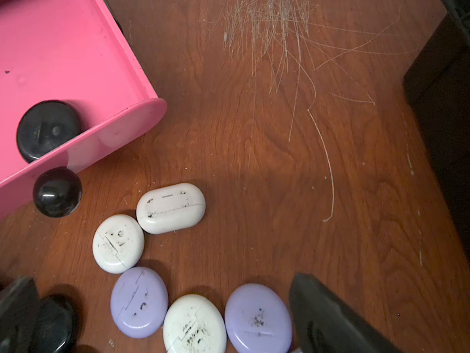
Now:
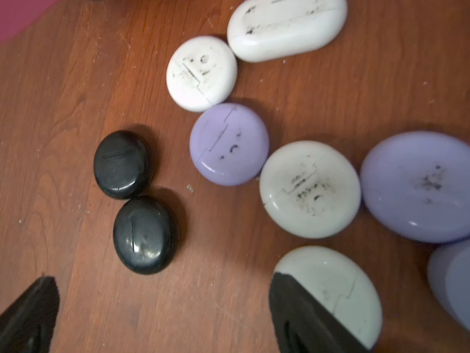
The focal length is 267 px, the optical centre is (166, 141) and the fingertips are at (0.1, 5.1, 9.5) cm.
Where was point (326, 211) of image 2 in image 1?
[206, 351]
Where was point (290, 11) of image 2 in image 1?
[173, 204]
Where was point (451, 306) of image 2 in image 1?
out of view
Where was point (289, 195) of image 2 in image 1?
[181, 341]
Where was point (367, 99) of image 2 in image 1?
[224, 259]
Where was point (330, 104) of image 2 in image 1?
[204, 263]
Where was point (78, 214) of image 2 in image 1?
out of view
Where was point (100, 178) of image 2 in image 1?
[31, 346]
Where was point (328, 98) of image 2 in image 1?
[203, 259]
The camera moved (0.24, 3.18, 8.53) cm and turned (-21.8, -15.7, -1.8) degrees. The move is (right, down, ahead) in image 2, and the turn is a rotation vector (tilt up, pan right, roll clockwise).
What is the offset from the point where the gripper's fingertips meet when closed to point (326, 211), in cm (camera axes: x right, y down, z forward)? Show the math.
Same point in image 1: (206, 351)
Lens distortion: small
Without the rotation = (206, 351) rotated by (21.8, 15.7, 1.8) degrees = (266, 230)
Parallax in x = 266 - 326 = -60 px
Pixels from centre = 266 - 166 = 100 px
Depth = (focal length * move right - pixels from centre * move ahead) / parallax = (267 * 0.24 - 100 * 8.53) / (-60) = (64.08 - 853) / (-60) = -788.92 / (-60) = 13.1 cm
Right of the camera: about 7.8 cm
Down from the camera: about 3.2 cm
From the fingertips = (right, down, depth) - fingertips = (7.8, 3.2, 13.1) - (0.1, 5.1, 9.5) = (7.7, -1.9, 3.6) cm
Between the fingers? no
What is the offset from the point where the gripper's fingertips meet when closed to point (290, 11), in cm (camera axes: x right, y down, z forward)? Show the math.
Same point in image 1: (173, 204)
Lens distortion: small, but non-square pixels can throw off triangulation
Depth: about 15.4 cm
Right of the camera: about 7.2 cm
Down from the camera: about -7.0 cm
From the fingertips = (right, down, depth) - fingertips = (7.2, -7.0, 15.4) - (0.1, 5.1, 9.5) = (7.1, -12.1, 5.9) cm
Between the fingers? no
